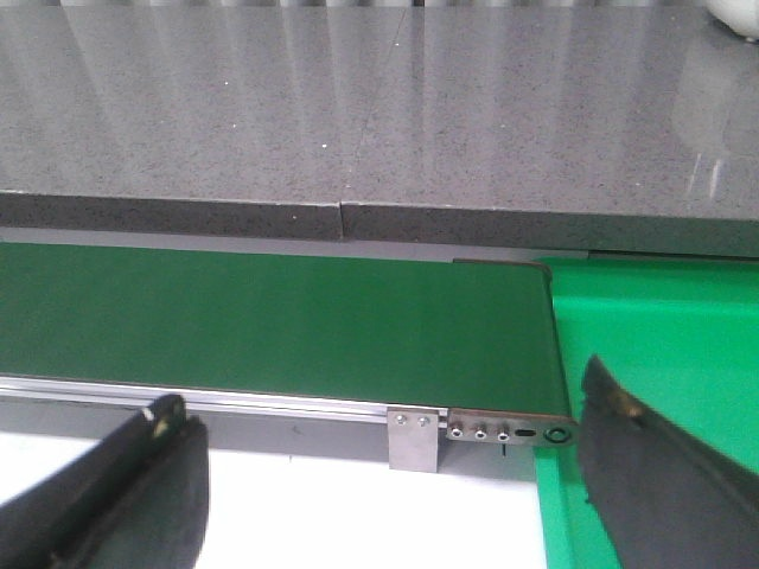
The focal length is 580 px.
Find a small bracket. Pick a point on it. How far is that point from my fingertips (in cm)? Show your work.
Where the fingertips would meet: at (390, 430), depth ≈ 11.7 cm
Small bracket: at (412, 427), depth ≈ 38.4 cm
Ahead = object depth - fingertip depth = 38.4 - 11.7 = 26.7 cm
Right of the fingertips ≈ 2.1 cm
Down from the fingertips ≈ 7.1 cm
Total distance = sqrt(ahead^2 + right^2 + down^2) = sqrt(26.7^2 + 2.1^2 + 7.1^2) = 27.7 cm
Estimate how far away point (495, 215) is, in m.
0.512
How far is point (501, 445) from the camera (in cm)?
43.2
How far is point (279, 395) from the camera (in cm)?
38.7
